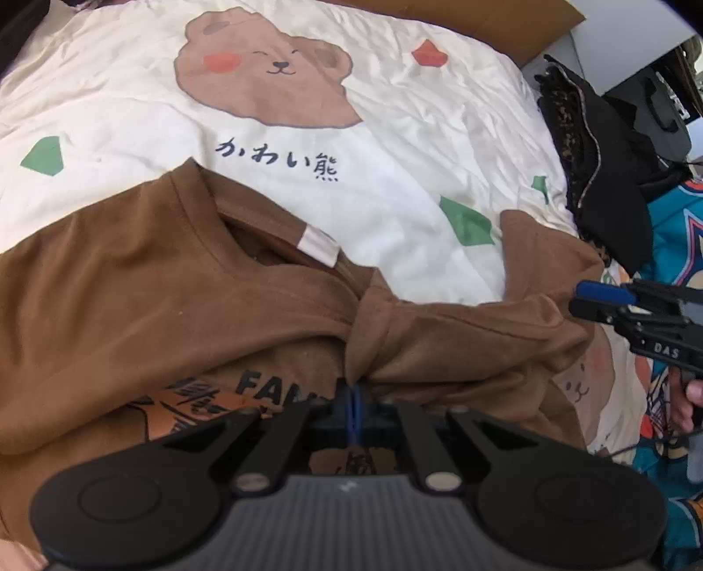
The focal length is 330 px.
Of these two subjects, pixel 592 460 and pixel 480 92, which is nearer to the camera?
pixel 592 460

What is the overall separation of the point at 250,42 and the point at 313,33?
0.087 metres

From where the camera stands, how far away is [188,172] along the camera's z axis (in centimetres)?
18.8

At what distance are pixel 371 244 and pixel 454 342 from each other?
0.401 ft

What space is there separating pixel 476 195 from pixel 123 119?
13.65 inches

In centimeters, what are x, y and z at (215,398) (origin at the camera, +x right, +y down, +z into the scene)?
(-8.0, 5.4, 17.9)

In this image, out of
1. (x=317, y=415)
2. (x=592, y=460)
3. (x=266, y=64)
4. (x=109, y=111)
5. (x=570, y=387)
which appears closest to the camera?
(x=592, y=460)

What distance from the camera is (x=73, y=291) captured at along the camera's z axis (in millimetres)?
166

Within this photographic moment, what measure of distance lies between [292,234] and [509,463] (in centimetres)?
18.6

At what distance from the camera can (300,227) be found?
21.3cm

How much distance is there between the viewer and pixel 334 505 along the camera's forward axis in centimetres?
5.2

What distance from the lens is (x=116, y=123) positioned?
192 millimetres

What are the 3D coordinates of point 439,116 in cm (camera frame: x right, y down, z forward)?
(10.4, -22.2, 31.9)

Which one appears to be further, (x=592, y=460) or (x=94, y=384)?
(x=94, y=384)

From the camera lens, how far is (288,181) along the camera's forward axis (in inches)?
9.55

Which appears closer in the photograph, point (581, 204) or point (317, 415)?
point (317, 415)

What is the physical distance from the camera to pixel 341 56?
0.952 ft

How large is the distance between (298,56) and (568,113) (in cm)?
40.8

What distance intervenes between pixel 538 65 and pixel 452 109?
30.7 cm

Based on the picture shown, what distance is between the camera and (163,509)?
0.046m

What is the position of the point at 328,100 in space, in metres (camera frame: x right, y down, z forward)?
(-0.020, -0.194, 0.259)

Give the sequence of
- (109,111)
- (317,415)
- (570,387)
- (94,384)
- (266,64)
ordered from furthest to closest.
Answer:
(570,387) → (266,64) → (109,111) → (94,384) → (317,415)

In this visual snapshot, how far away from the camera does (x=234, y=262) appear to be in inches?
8.02
